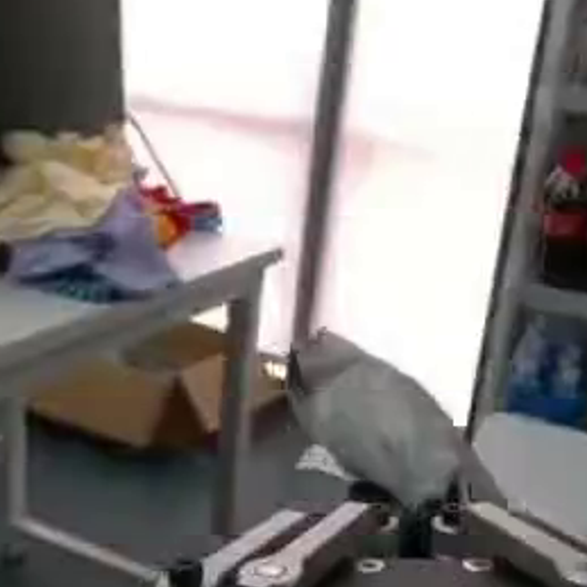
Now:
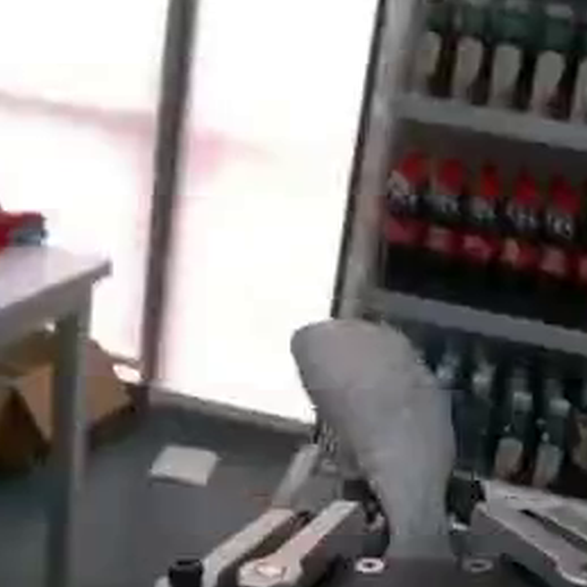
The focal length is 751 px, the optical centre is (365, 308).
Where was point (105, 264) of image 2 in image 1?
[276, 249]
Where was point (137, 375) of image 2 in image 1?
[285, 372]
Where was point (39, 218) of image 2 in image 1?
[216, 207]
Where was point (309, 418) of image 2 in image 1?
[460, 420]
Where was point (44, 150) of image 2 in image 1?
[210, 155]
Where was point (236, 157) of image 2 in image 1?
[391, 158]
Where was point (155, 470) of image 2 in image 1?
[304, 461]
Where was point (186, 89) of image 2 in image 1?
[344, 94]
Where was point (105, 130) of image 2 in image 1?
[264, 136]
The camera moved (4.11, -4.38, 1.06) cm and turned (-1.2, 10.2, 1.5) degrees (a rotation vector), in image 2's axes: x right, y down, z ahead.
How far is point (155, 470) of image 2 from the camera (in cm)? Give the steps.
Same point in image 1: (304, 461)
Lens distortion: small
Corrected for the turn = (304, 461) rotated by (1.2, -10.2, -1.5) degrees = (171, 452)
Parallax in y = 452 - 470 = -18 px
Pixels from centre = 452 - 308 = 144 px
Depth = (focal length · move down - pixels from centre · move ahead) / parallax = (751 · (-4.38) - 144 · 1.06) / (-18) = (-3289.38 - 152.64) / (-18) = -3442.02 / (-18) = 191.2 cm
